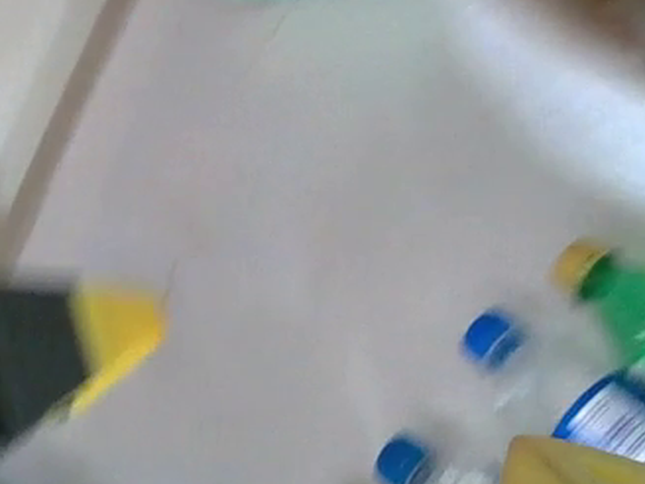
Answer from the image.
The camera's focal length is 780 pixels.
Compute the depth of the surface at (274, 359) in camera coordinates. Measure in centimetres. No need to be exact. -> Its depth is about 54 cm.
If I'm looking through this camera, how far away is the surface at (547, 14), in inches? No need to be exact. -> That's 7 in.
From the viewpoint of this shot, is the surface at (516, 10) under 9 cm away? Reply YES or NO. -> NO
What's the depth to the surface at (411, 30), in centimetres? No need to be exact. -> The depth is 56 cm.
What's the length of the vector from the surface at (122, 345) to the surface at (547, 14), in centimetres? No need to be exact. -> I'd say 18 cm.
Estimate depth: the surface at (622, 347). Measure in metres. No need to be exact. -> Its depth is about 0.40 m.
